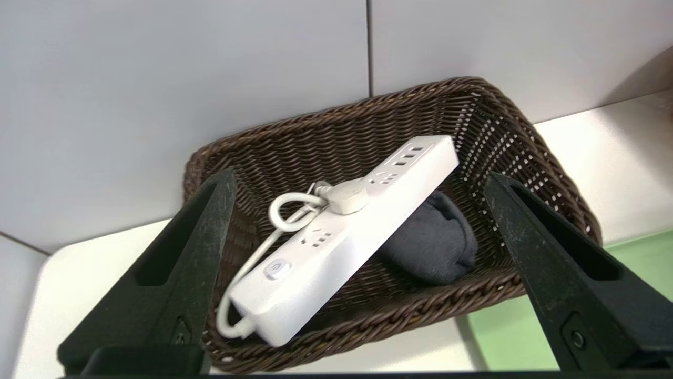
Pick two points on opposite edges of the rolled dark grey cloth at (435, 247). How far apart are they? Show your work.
Real size: about 7.0 cm
Edges: (410, 274), (465, 217)
Apparent size = sqrt((465 - 410)^2 + (274 - 217)^2) = 79 px
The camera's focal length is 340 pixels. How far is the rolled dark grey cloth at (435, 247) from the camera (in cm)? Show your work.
Distance = focal length * real size / apparent size = 340 * 7.0 / 79 = 30.1 cm
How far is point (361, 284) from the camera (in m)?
0.325
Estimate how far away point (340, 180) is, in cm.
38.1
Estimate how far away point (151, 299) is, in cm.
7.0
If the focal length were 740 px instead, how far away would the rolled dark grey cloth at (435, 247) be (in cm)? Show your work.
Distance = focal length * real size / apparent size = 740 * 7.0 / 79 = 65.6 cm
